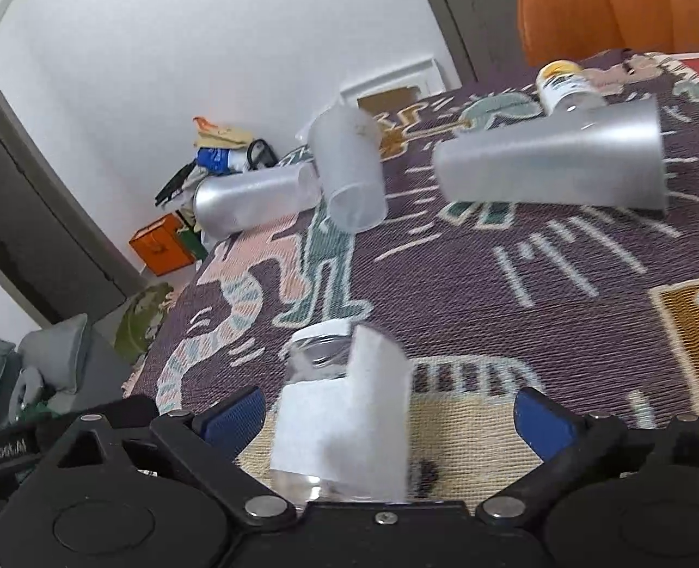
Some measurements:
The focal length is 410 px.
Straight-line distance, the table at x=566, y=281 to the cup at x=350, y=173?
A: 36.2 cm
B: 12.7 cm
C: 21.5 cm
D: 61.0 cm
C: 21.5 cm
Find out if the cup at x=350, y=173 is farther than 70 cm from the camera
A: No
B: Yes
A: No
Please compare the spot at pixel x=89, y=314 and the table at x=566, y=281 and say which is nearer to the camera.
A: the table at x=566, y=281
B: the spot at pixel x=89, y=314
A: the table at x=566, y=281
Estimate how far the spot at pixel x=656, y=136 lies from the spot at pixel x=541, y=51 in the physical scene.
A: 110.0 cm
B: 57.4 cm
B: 57.4 cm
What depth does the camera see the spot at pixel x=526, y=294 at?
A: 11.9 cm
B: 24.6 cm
B: 24.6 cm
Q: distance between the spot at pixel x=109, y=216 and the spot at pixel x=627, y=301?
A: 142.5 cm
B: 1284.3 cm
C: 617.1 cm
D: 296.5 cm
D: 296.5 cm
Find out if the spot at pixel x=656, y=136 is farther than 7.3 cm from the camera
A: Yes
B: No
A: Yes
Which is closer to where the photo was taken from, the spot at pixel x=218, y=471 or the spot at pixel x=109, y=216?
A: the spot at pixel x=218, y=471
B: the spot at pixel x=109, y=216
A: the spot at pixel x=218, y=471
